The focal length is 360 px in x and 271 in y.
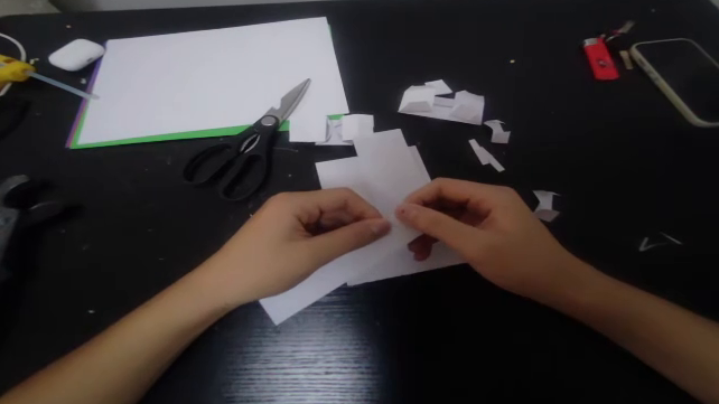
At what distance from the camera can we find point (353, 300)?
1.992 ft

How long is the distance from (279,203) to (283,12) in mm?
1248

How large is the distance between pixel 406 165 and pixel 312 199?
125mm

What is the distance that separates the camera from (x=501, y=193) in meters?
0.26

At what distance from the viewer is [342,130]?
35.4 cm

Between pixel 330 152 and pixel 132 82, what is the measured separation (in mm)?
273

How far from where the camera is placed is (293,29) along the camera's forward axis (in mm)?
411

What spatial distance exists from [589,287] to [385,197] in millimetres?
168

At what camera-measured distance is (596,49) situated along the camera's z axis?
38.3 centimetres

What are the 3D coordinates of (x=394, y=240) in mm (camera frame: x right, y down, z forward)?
(26, 36, 282)

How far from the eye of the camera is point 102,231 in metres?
0.34

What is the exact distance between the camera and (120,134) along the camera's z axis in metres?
0.36

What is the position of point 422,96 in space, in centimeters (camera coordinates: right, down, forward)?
(6.8, -14.9, 36.1)

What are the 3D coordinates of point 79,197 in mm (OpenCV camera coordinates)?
(-271, -6, 348)

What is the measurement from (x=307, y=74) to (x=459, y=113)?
0.18 meters

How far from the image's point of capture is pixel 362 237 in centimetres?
26.1

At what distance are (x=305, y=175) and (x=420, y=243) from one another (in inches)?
5.55

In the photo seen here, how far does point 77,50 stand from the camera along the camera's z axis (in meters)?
0.39
